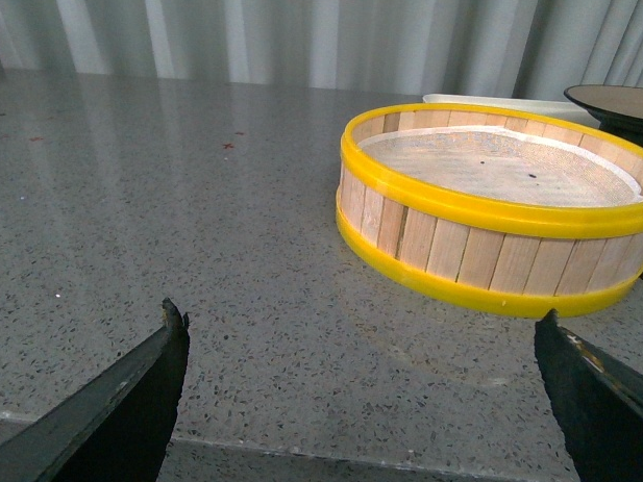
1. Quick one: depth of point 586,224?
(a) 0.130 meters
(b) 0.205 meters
b
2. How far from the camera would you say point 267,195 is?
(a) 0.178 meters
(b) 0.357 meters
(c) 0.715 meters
b
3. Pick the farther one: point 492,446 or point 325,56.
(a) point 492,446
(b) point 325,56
b
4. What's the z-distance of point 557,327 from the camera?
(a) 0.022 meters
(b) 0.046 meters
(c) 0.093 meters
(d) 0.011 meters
c
